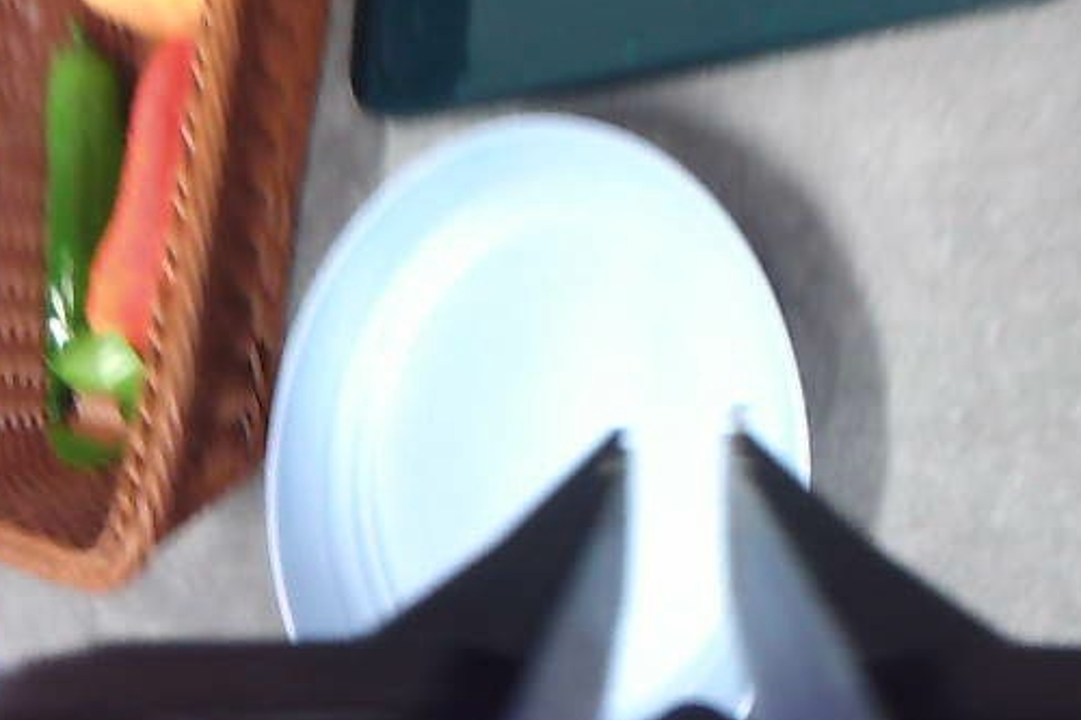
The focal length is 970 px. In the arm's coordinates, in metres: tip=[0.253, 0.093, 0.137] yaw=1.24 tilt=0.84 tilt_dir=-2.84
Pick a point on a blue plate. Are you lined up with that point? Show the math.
Blue plate: at (530, 292)
Spot straight below the gripper: (985, 520)
Offset right in the image: about -0.138 m
Offset up in the image: about 0.071 m
Image right, in the arm's axes = (cos(yaw), sin(yaw)) = (cos(1.24), sin(1.24)) = (0.325, 0.946)
Image up, in the arm's axes = (-sin(yaw), cos(yaw)) = (-0.946, 0.325)
Move = offset right * image right + offset up * image up = -0.138 * (0.325, 0.946) + 0.071 * (-0.946, 0.325) = (-0.112, -0.107) m
Goal = tip + move = (0.253, 0.093) + (-0.112, -0.107) = (0.141, -0.014) m
Distance to move = sqrt((-0.112)^2 + (-0.107)^2) = 0.155 m
Lined up (within 0.02 m)? 0.155 >= 0.02, so no
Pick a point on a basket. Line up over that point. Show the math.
Basket: at (260, 161)
Spot straight below the gripper: (985, 520)
Offset right in the image: about -0.224 m
Offset up in the image: about 0.119 m
Image right, in the arm's axes = (cos(yaw), sin(yaw)) = (cos(1.24), sin(1.24)) = (0.325, 0.946)
Image up, in the arm's axes = (-sin(yaw), cos(yaw)) = (-0.946, 0.325)
Move = offset right * image right + offset up * image up = -0.224 * (0.325, 0.946) + 0.119 * (-0.946, 0.325) = (-0.185, -0.173) m
Goal = tip + move = (0.253, 0.093) + (-0.185, -0.173) = (0.068, -0.080) m
Distance to move = sqrt((-0.185)^2 + (-0.173)^2) = 0.253 m
Already lined up (within 0.02 m)? 0.253 >= 0.02, so no
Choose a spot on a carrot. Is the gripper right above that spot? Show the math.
Carrot: at (139, 184)
Spot straight below the gripper: (985, 520)
Offset right in the image: about -0.282 m
Offset up in the image: about 0.118 m
Image right, in the arm's axes = (cos(yaw), sin(yaw)) = (cos(1.24), sin(1.24)) = (0.325, 0.946)
Image up, in the arm's axes = (-sin(yaw), cos(yaw)) = (-0.946, 0.325)
Move = offset right * image right + offset up * image up = -0.282 * (0.325, 0.946) + 0.118 * (-0.946, 0.325) = (-0.203, -0.228) m
Goal = tip + move = (0.253, 0.093) + (-0.203, -0.228) = (0.050, -0.135) m
Distance to move = sqrt((-0.203)^2 + (-0.228)^2) = 0.305 m
Lined up (within 0.02 m)? 0.305 >= 0.02, so no
